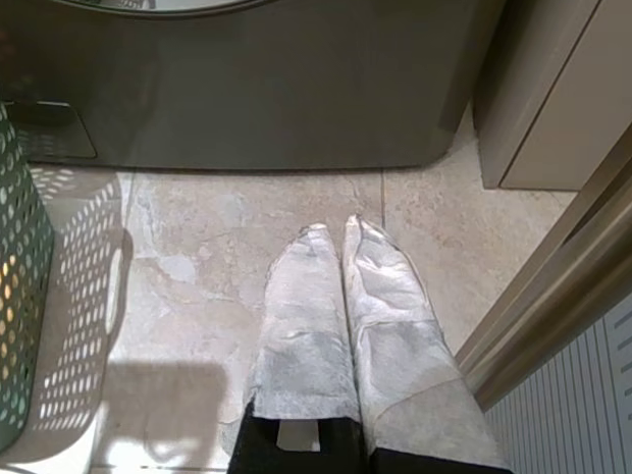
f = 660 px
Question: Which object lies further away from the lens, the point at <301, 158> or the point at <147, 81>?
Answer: the point at <301, 158>

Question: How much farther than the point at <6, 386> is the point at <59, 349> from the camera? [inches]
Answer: 4.1 in

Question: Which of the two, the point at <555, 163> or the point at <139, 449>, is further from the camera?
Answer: the point at <555, 163>

